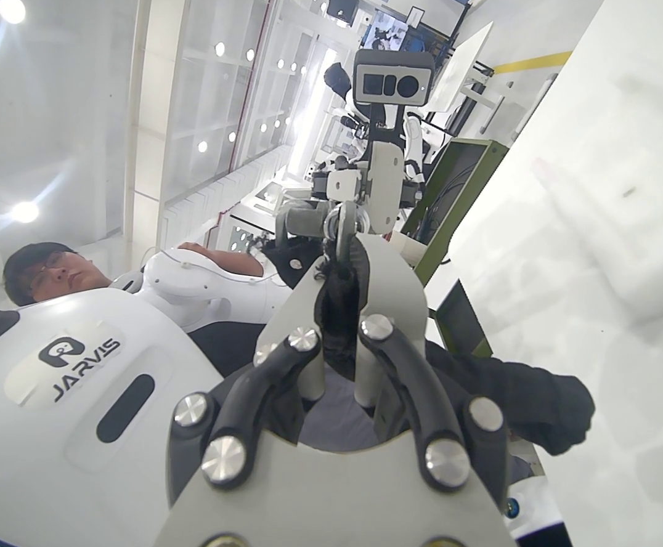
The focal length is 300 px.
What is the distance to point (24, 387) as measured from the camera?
240 mm

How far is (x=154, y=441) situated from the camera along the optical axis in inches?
11.44

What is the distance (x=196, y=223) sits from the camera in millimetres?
5346

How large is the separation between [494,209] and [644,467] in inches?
16.65

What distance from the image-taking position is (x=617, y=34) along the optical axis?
0.36 metres

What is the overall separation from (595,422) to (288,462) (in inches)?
12.53

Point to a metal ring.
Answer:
[342,224]

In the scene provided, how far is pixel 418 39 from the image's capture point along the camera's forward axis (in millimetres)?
3991

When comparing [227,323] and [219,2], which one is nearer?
[227,323]

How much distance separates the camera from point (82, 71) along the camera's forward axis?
3.07m

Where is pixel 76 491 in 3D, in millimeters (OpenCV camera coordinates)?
(-206, 176, 229)

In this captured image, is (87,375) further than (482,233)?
No

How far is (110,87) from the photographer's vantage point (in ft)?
11.22

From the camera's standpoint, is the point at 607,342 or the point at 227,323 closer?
the point at 607,342

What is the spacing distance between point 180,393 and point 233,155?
6161mm

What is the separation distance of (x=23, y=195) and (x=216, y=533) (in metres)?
4.71

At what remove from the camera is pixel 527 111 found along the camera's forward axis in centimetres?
187.8

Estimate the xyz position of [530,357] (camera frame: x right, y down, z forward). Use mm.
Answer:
(236, 100, 342)
